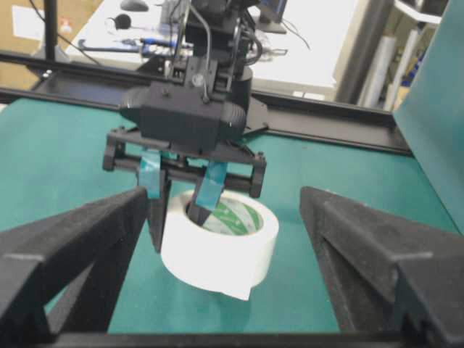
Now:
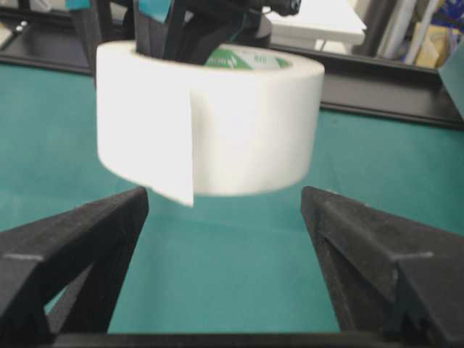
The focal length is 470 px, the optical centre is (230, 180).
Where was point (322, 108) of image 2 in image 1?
[294, 137]
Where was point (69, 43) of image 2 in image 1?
[87, 86]
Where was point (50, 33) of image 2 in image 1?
[70, 78]
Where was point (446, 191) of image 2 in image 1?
[393, 198]
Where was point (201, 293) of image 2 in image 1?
hidden
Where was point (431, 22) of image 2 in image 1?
[401, 84]
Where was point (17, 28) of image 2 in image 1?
[44, 75]
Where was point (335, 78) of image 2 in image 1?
[306, 117]
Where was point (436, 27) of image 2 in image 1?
[406, 88]
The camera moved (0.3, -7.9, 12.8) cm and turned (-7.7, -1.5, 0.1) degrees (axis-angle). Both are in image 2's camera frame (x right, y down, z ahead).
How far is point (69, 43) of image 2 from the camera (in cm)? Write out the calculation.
In image 1: (87, 86)
Lens distortion: small
Corrected for the turn = (87, 86) rotated by (7.7, 1.5, -0.1) degrees = (95, 19)
Disparity in x = 95 − 69 = 26 px
Pixels from centre = 95 − 230 = -135 px
Depth = (focal length × move right − pixels from centre × move ahead) ÷ disparity = (470 × 0.3 − (-135) × 12.8) ÷ 26 = (141 − (-1728)) ÷ 26 = 1869 ÷ 26 = 71.9 cm
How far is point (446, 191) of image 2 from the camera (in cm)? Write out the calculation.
In image 1: (393, 198)
Lens distortion: small
Corrected for the turn = (393, 198) rotated by (7.7, 1.5, -0.1) degrees = (408, 134)
Disparity in y = 134 − 191 = -57 px
Pixels from centre = 134 − 180 = -46 px
Depth = (focal length × move down − pixels from centre × move ahead) ÷ disparity = (470 × (-7.9) − (-46) × 12.8) ÷ (-57) = (-3713 − (-588.8)) ÷ (-57) = -3124.2 ÷ (-57) = 54.8 cm
